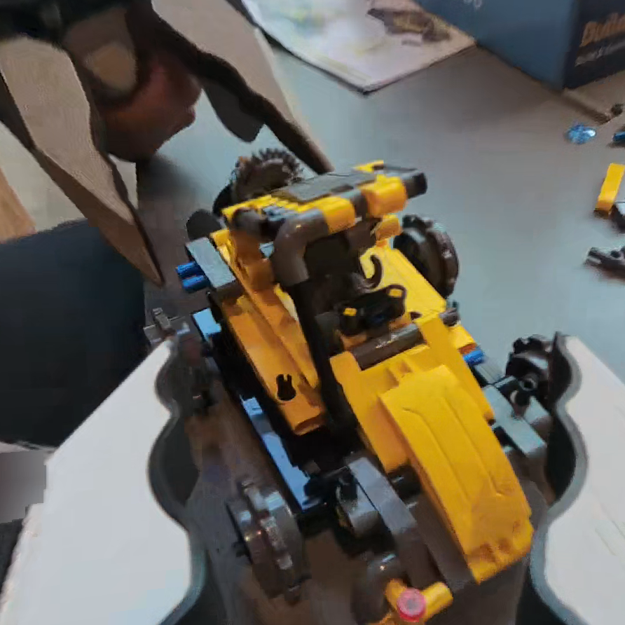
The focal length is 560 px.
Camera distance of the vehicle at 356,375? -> 158 millimetres
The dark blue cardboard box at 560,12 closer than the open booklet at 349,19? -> Yes
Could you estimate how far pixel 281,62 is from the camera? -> 433 millimetres
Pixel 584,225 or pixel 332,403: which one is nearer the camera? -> Pixel 332,403
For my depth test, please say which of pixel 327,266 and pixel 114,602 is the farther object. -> Pixel 327,266
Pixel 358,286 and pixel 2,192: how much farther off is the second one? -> 1024 millimetres
